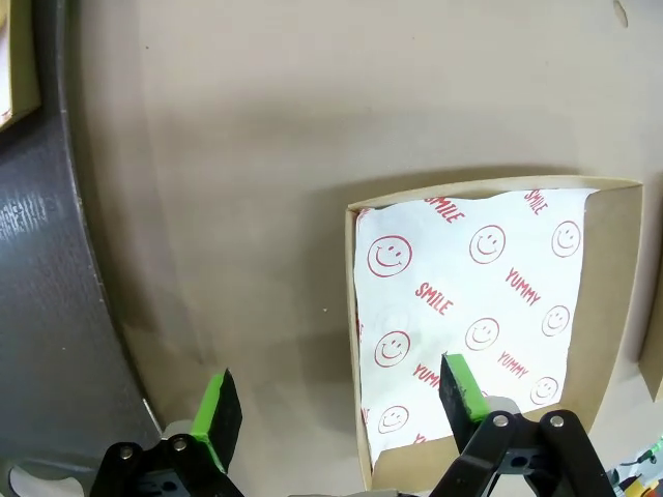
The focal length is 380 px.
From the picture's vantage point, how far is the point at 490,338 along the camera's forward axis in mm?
168

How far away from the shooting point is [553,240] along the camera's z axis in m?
0.16

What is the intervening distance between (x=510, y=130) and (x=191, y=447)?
162 mm

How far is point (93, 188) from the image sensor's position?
0.13 m

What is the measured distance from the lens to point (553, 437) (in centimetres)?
7.7

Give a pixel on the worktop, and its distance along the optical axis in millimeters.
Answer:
(259, 156), 136 millimeters

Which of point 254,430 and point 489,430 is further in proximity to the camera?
point 254,430

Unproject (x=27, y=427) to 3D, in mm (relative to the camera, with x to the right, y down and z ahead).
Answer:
(-194, 111, 163)

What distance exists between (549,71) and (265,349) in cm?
17.8

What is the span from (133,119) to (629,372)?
321 mm

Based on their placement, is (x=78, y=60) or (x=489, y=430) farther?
(x=78, y=60)

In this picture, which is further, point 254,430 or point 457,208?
point 254,430

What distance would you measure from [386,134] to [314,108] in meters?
0.03

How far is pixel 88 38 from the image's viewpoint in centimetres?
11.4

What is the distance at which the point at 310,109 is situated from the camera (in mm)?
132

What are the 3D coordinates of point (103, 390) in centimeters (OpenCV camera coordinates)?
(-11.5, 6.9, 15.7)

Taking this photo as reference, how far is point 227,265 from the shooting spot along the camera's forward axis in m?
0.15

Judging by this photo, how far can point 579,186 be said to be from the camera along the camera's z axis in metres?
0.14
